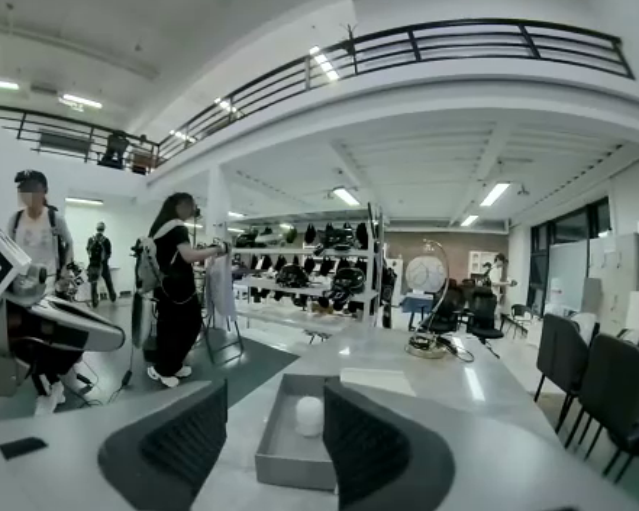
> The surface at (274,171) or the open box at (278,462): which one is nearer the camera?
the open box at (278,462)
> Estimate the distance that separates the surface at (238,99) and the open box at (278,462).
385cm
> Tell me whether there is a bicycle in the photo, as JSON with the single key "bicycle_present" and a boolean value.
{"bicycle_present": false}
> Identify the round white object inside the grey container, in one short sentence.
It looks like a white ball.
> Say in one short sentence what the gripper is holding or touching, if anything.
The gripper isn't holding anything.
